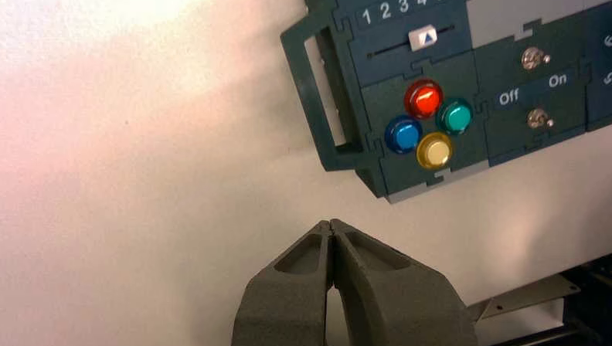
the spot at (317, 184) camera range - 39 cm
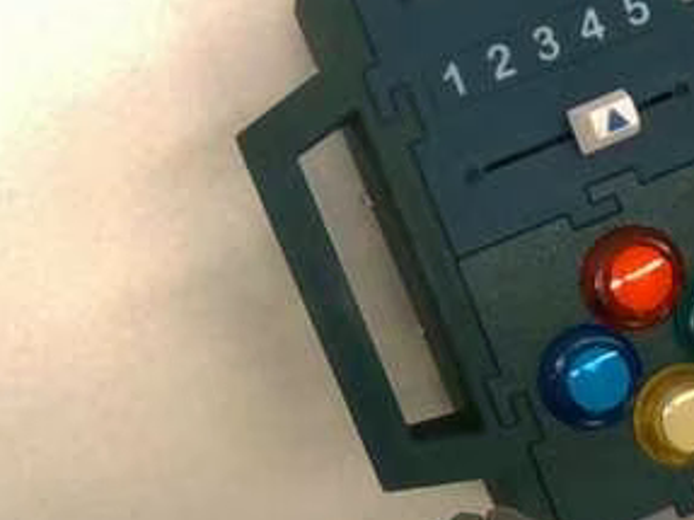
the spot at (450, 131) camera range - 32 cm
